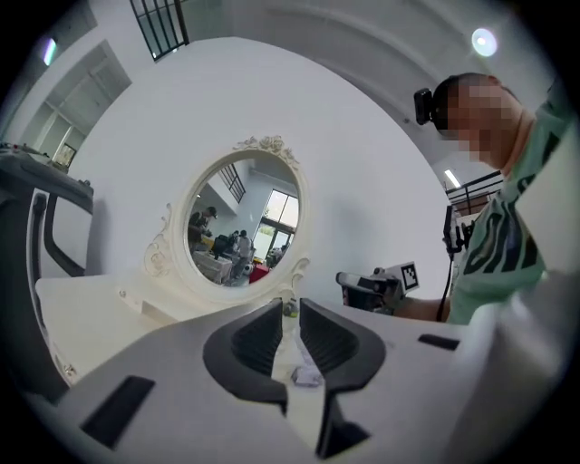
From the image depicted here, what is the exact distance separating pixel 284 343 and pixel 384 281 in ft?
1.24

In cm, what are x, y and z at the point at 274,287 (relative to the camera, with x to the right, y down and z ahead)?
(-5.3, 19.5, 47.1)

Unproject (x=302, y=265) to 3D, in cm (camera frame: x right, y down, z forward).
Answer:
(5.0, 12.4, 50.9)

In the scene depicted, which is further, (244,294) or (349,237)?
(349,237)

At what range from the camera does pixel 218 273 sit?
48.6 cm

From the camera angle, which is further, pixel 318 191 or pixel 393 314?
pixel 318 191

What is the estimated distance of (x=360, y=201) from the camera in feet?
2.00

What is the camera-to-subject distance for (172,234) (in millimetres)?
453

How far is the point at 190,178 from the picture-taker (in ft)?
1.64

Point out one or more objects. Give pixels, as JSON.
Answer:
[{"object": "mirror", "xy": [240, 240]}]

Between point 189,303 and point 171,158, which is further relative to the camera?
point 171,158

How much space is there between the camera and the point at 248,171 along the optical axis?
547 millimetres

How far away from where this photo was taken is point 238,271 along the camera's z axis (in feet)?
1.62

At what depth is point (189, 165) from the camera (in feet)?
1.67

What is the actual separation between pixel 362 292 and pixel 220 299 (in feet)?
1.49

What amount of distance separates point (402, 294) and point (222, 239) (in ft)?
1.92

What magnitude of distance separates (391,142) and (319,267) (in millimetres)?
1003

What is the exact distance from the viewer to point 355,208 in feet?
1.96
